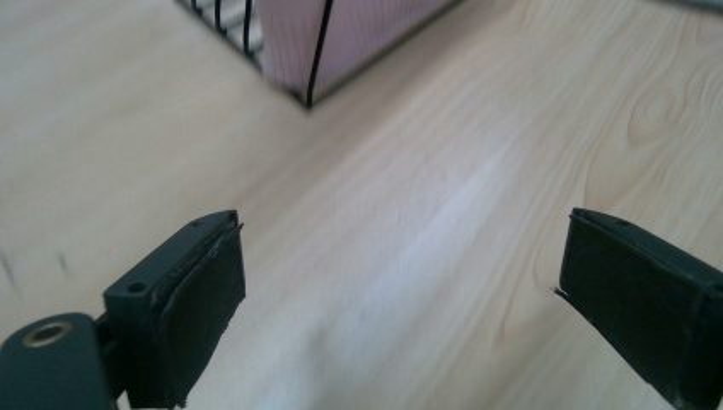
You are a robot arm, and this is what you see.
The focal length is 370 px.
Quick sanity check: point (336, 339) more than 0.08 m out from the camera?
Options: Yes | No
Yes

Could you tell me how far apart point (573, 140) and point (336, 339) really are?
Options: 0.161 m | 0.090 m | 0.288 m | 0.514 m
0.161 m

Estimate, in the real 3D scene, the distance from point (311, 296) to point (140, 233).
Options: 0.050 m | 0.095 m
0.095 m

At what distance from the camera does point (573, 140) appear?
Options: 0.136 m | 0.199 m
0.199 m

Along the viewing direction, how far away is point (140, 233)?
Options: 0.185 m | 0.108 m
0.185 m

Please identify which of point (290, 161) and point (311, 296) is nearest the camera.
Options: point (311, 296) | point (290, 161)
point (311, 296)

